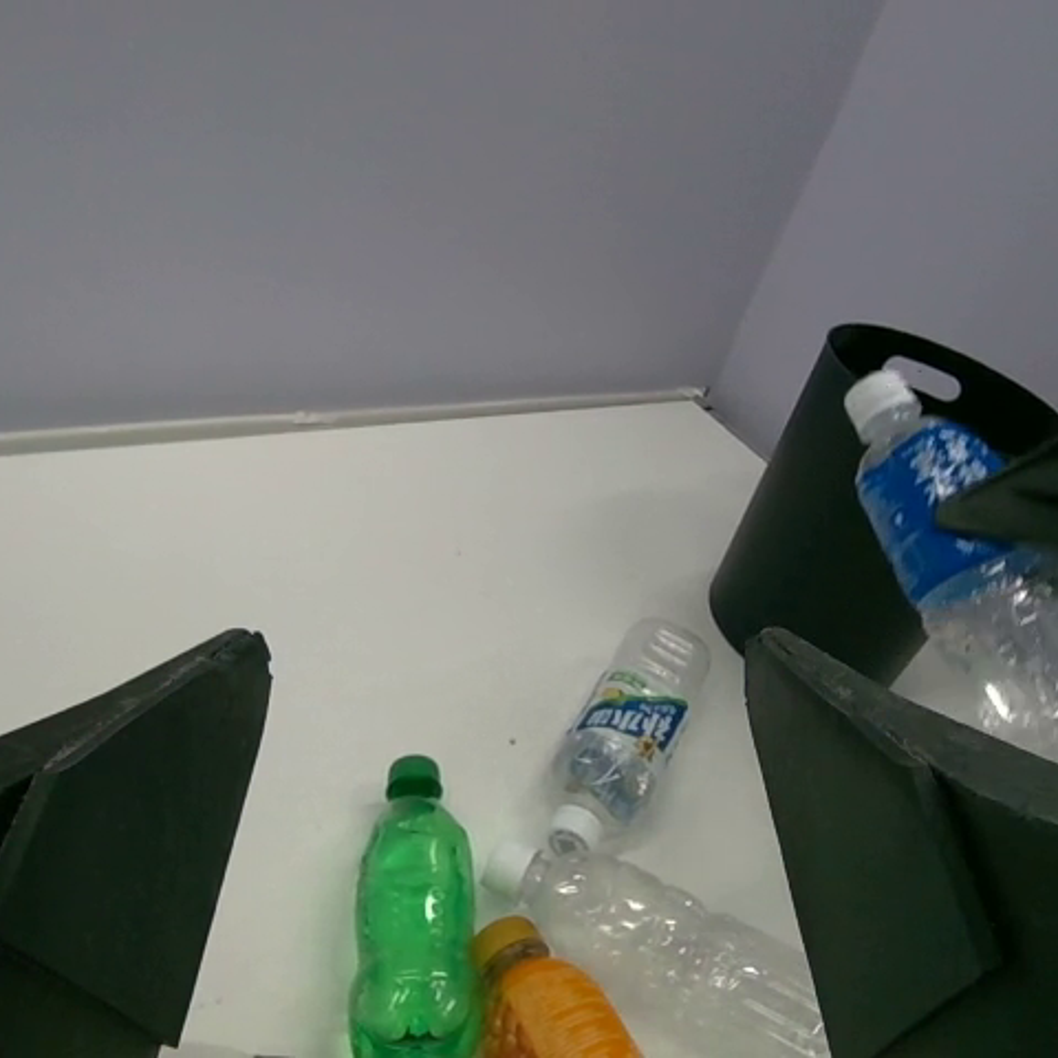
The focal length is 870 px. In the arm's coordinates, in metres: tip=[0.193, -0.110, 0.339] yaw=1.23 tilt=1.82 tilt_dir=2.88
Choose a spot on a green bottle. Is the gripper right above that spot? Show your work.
Green bottle: at (413, 1003)
Going straight down, the gripper lands: below the picture
Gap right in the picture ≈ 0.030 m
Gap up in the picture ≈ 0.075 m
Picture right, in the arm's axes = (cos(yaw), sin(yaw)) = (cos(1.23), sin(1.23)) = (0.334, 0.942)
Picture up, in the arm's axes = (-sin(yaw), cos(yaw)) = (-0.942, 0.334)
Move = gap right × picture right + gap up × picture up = 0.030 × (0.334, 0.942) + 0.075 × (-0.942, 0.334) = (-0.061, 0.053) m
Goal = tip + move = (0.193, -0.110) + (-0.061, 0.053) = (0.132, -0.057) m
Length of the move = √((-0.061)² + 0.053²) = 0.081 m
Lined up (within 0.02 m)? 0.081 ≥ 0.02, so no
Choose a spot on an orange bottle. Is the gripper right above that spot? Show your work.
Orange bottle: at (549, 1012)
Going straight down, the gripper lands: below the picture
Gap right in the picture ≈ 0.089 m
Gap up in the picture ≈ 0.074 m
Picture right, in the arm's axes = (cos(yaw), sin(yaw)) = (cos(1.23), sin(1.23)) = (0.334, 0.942)
Picture up, in the arm's axes = (-sin(yaw), cos(yaw)) = (-0.942, 0.334)
Move = gap right × picture right + gap up × picture up = 0.089 × (0.334, 0.942) + 0.074 × (-0.942, 0.334) = (-0.040, 0.109) m
Goal = tip + move = (0.193, -0.110) + (-0.040, 0.109) = (0.153, -0.001) m
Length of the move = √((-0.040)² + 0.109²) = 0.116 m
Lined up (within 0.02 m)? 0.116 ≥ 0.02, so no
